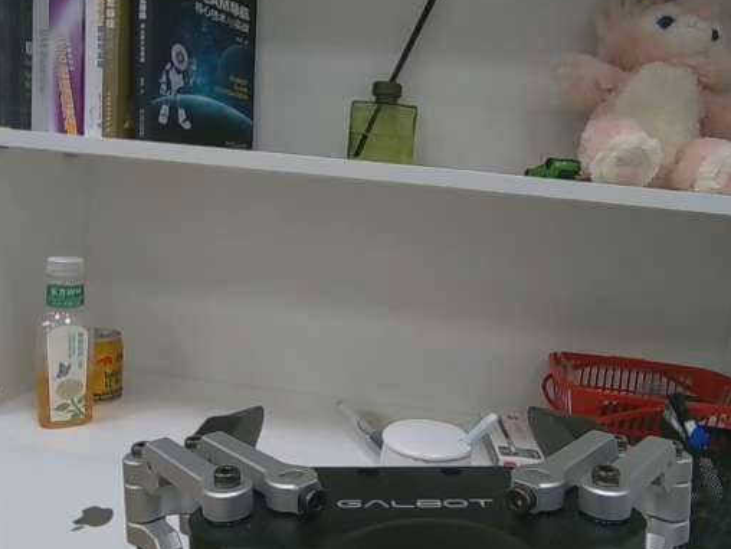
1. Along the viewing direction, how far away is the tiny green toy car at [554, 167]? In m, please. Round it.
0.61m.
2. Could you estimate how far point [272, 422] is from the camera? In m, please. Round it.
0.73m.
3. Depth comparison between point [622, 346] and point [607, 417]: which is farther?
Point [622, 346].
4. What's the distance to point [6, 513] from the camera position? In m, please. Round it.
0.47m.
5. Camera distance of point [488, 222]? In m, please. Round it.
0.78m.
